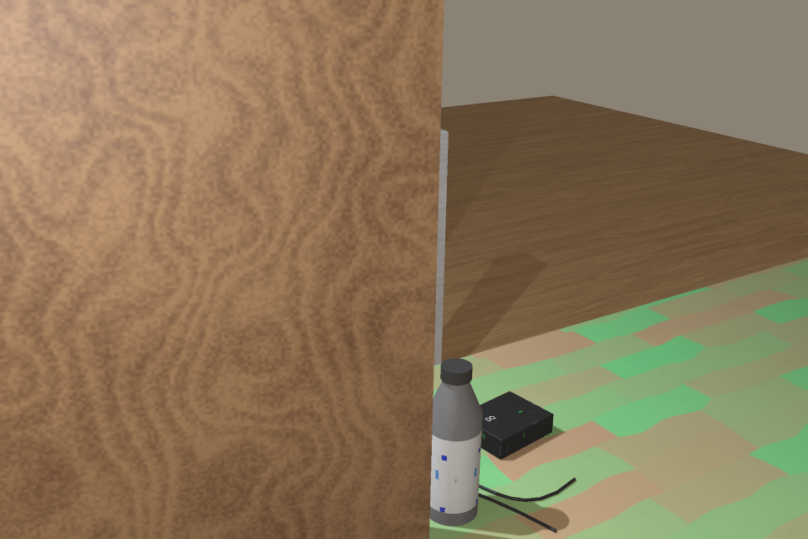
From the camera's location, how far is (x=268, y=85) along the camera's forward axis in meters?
0.37

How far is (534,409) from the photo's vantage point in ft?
3.19

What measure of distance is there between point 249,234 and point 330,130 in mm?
61

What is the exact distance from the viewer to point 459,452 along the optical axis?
30.93 inches

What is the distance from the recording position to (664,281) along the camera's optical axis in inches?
119.31

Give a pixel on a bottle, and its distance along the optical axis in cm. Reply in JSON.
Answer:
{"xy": [455, 446], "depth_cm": 78.3}

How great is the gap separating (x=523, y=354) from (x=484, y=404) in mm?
193

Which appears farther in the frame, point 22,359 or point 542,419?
point 542,419

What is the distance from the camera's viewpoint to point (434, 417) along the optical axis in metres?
0.78

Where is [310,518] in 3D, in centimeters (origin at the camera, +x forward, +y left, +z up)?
(45.9, 5.1, -13.7)

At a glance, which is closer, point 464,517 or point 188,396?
point 188,396

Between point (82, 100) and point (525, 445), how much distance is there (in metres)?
0.71

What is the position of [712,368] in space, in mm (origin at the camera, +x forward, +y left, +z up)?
(1127, -418, -134)

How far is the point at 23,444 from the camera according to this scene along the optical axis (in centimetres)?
38.7

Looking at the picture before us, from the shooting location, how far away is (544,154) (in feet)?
15.82

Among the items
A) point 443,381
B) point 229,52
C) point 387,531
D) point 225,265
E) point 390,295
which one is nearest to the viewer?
point 229,52

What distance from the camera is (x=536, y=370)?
1.11m

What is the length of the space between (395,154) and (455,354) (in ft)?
6.91
